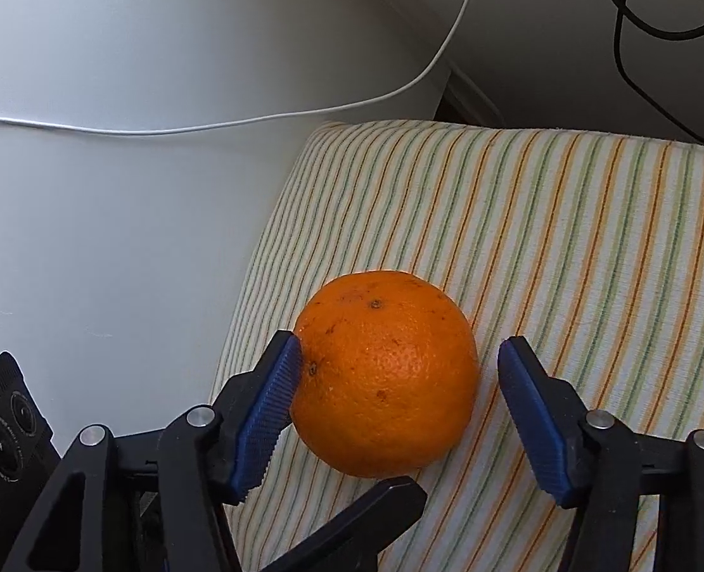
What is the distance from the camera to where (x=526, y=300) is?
12.3 centimetres

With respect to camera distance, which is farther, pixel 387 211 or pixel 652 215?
pixel 387 211

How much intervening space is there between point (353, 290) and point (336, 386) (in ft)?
0.105

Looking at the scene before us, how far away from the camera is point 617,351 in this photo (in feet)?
0.318

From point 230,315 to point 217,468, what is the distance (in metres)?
0.206

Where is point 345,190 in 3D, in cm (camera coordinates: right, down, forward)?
(-0.4, -5.1, 20.4)

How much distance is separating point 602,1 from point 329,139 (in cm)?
19.5

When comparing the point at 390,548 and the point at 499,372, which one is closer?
the point at 499,372

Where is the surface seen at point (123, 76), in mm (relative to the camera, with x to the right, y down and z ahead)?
(-140, -117, 177)

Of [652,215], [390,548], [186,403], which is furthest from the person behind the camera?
[186,403]

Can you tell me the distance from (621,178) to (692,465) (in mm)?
95

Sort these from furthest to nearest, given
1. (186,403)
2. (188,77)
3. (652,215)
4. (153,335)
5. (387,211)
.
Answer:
(186,403), (153,335), (188,77), (387,211), (652,215)

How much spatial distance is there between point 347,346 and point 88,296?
18.4 centimetres

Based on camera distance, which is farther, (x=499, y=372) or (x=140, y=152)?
(x=140, y=152)

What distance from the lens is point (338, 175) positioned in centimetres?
21.1

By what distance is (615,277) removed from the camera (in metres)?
0.101

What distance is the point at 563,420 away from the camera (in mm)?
73

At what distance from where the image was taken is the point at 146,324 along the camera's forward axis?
231 mm

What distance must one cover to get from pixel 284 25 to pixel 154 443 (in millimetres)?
262

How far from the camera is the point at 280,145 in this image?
0.837 ft

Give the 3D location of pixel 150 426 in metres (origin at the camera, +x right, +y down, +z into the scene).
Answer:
(-0.149, 0.106, 0.246)

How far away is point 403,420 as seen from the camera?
0.347 ft

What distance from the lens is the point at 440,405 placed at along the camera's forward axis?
10.8 cm
